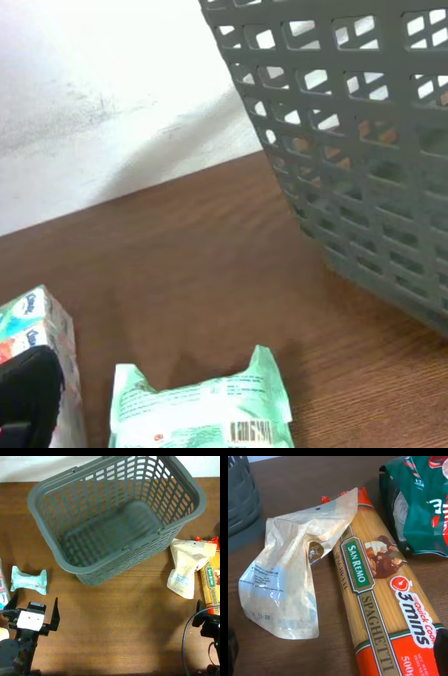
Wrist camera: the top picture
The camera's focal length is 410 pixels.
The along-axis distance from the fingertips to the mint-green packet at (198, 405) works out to 0.092 m.
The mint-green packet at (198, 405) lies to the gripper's left.
